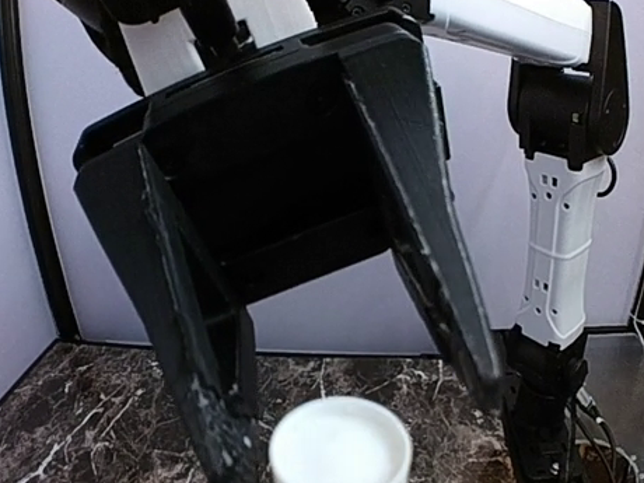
Estimate depth: the spot at (144, 70). [cm] Roughly is fine. Leave out the unit.
11
Estimate depth: the spot at (503, 109). [cm] Roughly is fine. Leave out the unit.
61
Estimate depth: the spot at (6, 38). [cm] Roughly is fine. Leave out the unit.
61
Estimate depth: the spot at (560, 11). [cm] Roughly is fine. Leave out the unit.
28
